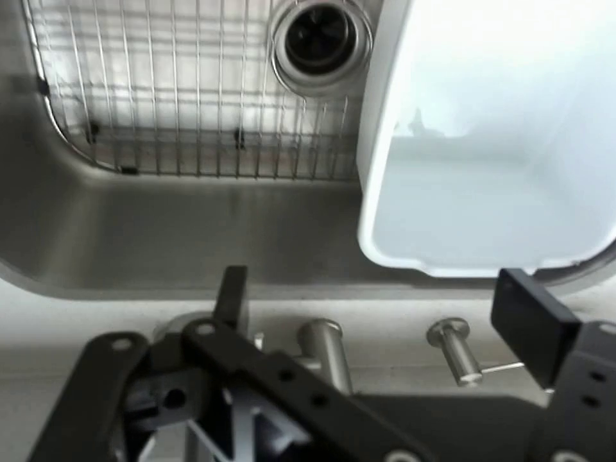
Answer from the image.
Find the white tub and give the pixel. -> [463, 205]
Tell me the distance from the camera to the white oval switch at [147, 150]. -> I can't spot any white oval switch.
how far apart the surface at [573, 147] and the drain at [319, 38] -> approx. 13.5 inches
Work out whether the surface at [321, 157] or the surface at [324, 341] is the more distant one. -> the surface at [321, 157]
Where in the image do you see the steel sink, and how far from the camera (in inches)? -> [226, 250], 22.2 inches
